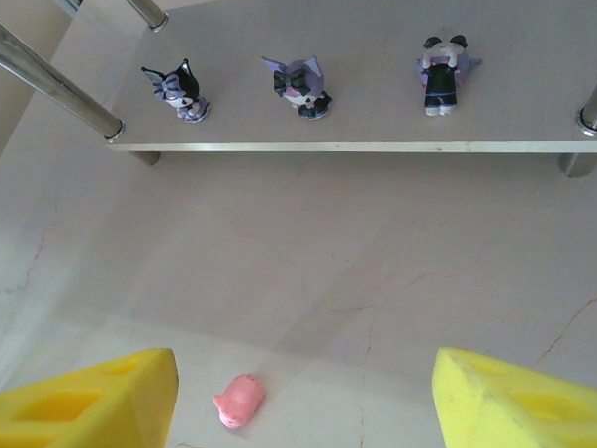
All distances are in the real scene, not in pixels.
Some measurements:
Question: What's the straight distance from the spot at 292,94 over to the spot at 151,131?
Answer: The distance is about 19.0 cm.

Question: Does the spot at 342,176 lie farther from the camera than the spot at 449,231?
Answer: yes

Question: Distance of the spot at 449,231 relative to the spot at 64,193?
Answer: 50.9 cm

Question: how far between the spot at 342,176 and the spot at 433,355
Answer: Close to 18.7 cm.

Question: how far away is the spot at 433,355 from the camera in this shot
Answer: Somewhere near 30.4 cm.

Question: Quick one: the spot at 151,131 nearer the lens than the spot at 301,112?
Answer: no

Question: The spot at 292,94 closer than 14 cm to the lens?
Answer: no

